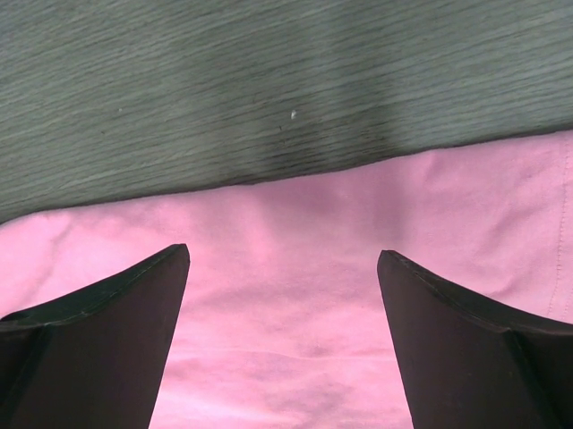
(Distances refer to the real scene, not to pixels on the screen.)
Can you estimate how far the spot at pixel (x=35, y=28) is from the spot at pixel (x=482, y=268)?
Answer: Approx. 26.0cm
Could you figure out which of the spot at pixel (x=340, y=134) and the spot at pixel (x=241, y=329) is farther away?
Answer: The spot at pixel (x=241, y=329)
How far apart are the spot at pixel (x=340, y=134) and the spot at pixel (x=28, y=317) in real space, point to point?
Answer: Approx. 13.8cm
